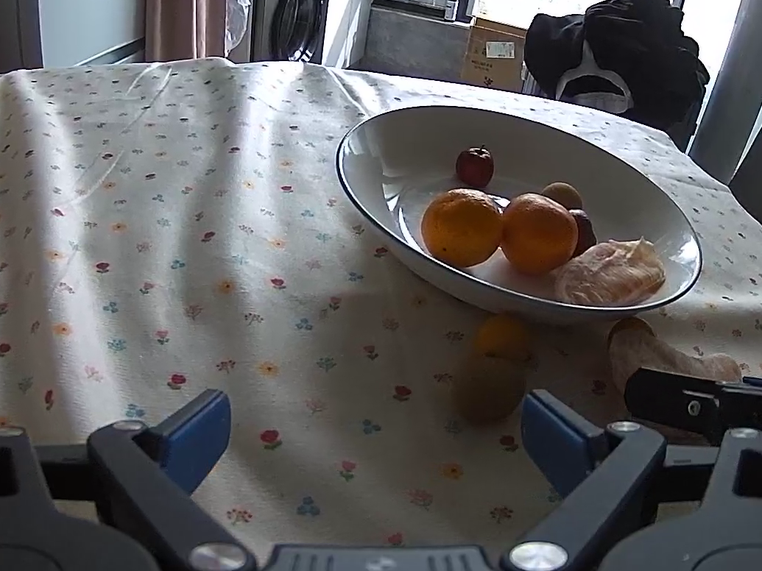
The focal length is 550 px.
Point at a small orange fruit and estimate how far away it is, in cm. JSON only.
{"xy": [460, 223], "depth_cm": 25.4}
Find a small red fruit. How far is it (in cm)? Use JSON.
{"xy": [473, 166], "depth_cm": 33.8}
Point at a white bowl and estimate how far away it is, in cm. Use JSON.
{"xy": [399, 156], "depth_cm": 32.7}
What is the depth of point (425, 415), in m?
0.204
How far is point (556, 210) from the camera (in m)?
0.263
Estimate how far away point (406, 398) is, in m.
0.210
